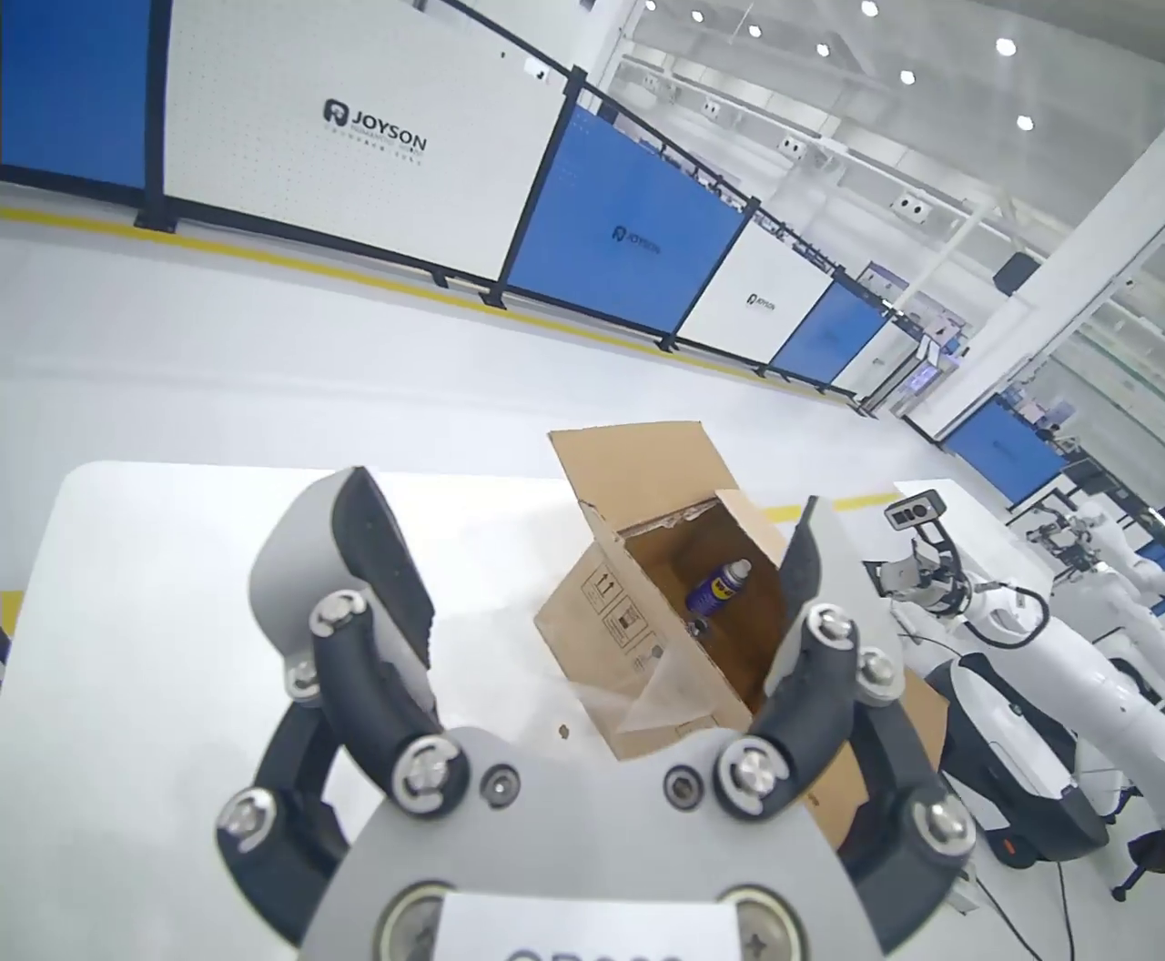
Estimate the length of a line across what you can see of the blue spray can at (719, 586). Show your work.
Actual span ≈ 9.7 cm
Endpoints: (691, 611), (749, 561)
Span in pixels = √((749 - 691)² + (611 - 561)²) = 77 px
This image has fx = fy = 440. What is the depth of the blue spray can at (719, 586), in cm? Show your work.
Depth = focal length × actual span / span in pixels = 440 × 9.7 / 77 = 55.4 cm
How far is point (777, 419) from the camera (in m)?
3.52
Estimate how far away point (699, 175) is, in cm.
268.6
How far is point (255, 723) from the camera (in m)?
0.32
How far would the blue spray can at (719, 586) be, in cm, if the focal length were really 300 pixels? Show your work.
Depth = focal length × actual span / span in pixels = 300 × 9.7 / 77 = 37.8 cm
